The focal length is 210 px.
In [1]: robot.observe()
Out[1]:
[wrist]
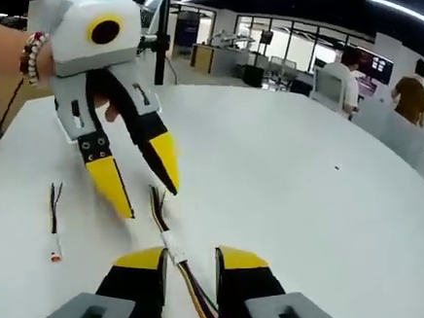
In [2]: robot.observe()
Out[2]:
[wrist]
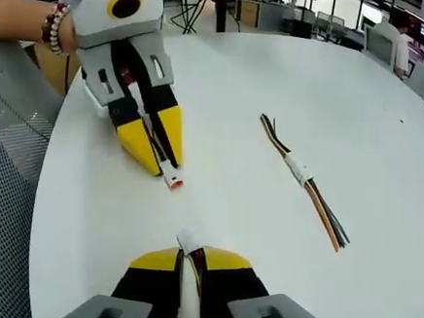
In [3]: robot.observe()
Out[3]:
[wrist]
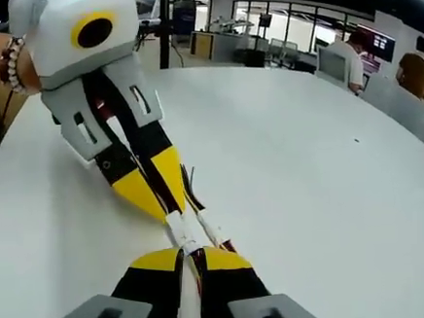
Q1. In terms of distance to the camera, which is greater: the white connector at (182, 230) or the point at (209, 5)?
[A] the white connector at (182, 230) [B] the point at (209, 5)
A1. [B] the point at (209, 5)

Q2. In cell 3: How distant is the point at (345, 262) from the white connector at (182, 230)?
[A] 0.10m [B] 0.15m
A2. [B] 0.15m

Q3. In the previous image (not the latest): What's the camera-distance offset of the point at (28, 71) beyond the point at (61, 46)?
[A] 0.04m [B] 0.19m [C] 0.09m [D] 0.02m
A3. [A] 0.04m

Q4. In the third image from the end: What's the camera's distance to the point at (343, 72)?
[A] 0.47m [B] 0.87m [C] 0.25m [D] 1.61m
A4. [D] 1.61m

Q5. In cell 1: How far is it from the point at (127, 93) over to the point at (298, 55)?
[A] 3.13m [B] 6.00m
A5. [B] 6.00m

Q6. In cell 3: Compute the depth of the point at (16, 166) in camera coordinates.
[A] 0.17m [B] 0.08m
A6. [A] 0.17m

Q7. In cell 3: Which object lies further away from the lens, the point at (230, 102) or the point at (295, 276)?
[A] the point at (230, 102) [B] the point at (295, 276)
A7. [A] the point at (230, 102)

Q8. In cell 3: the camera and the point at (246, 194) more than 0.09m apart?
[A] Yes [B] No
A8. [A] Yes

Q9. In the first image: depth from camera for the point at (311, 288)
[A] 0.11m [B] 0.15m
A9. [B] 0.15m

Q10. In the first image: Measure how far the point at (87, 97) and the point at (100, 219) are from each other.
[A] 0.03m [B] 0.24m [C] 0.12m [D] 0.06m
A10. [C] 0.12m

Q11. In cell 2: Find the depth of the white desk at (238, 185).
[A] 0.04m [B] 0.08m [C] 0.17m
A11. [C] 0.17m

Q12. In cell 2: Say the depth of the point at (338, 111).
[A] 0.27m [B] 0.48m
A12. [A] 0.27m

